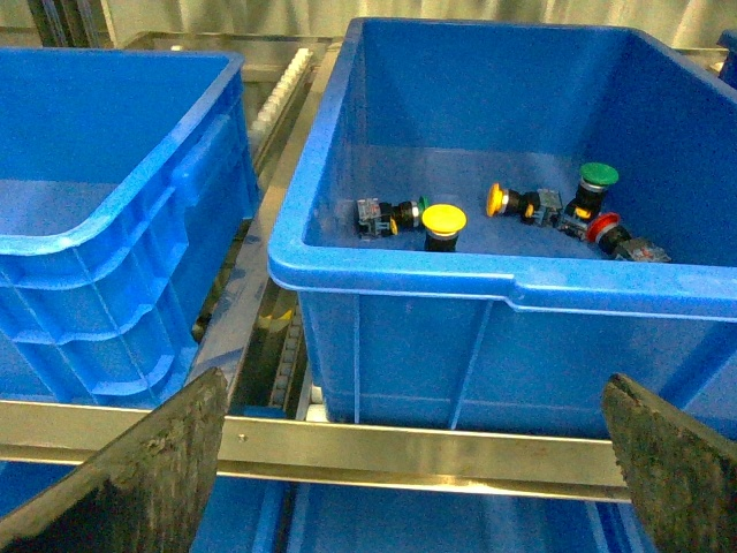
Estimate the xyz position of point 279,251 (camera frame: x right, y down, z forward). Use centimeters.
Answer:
(-4.3, -1.5, 22.3)

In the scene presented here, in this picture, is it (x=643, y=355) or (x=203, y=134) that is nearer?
(x=643, y=355)

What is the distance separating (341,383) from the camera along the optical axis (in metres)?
0.298

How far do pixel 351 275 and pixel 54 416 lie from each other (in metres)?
0.248

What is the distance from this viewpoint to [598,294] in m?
0.204

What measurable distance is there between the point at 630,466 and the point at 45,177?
70.5cm

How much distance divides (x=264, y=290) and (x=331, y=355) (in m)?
0.126

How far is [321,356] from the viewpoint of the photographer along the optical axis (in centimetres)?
27.9

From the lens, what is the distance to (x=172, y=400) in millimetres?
82

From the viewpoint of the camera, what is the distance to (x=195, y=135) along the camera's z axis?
0.354 meters

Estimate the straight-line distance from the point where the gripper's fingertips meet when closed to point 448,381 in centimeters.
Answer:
19.5

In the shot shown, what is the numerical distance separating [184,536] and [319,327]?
0.583 ft

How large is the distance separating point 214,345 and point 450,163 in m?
0.439

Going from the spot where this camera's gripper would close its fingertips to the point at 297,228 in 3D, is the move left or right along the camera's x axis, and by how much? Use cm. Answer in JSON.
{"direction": "left", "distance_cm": 4.5}

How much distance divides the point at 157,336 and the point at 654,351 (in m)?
0.315

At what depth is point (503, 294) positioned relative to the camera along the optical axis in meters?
0.214

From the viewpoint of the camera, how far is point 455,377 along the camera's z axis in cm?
28.3

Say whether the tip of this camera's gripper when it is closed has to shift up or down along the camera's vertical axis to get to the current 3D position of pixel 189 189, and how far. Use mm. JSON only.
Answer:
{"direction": "up", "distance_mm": 89}

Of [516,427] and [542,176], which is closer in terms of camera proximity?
[516,427]

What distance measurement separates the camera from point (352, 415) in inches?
12.74

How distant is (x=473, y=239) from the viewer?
0.509 meters

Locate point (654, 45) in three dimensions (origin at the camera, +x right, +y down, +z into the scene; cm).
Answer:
(31.6, -26.2, 50.2)

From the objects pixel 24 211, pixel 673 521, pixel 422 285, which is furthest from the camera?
pixel 24 211

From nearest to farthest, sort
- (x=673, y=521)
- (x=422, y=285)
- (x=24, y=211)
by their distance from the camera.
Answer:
(x=673, y=521) → (x=422, y=285) → (x=24, y=211)

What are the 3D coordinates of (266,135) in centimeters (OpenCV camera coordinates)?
(-13.5, -19.6, 60.8)

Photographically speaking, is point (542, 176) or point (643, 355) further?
point (542, 176)

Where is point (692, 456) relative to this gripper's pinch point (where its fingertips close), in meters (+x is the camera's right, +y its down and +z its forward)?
(0.045, 0.008, -0.026)
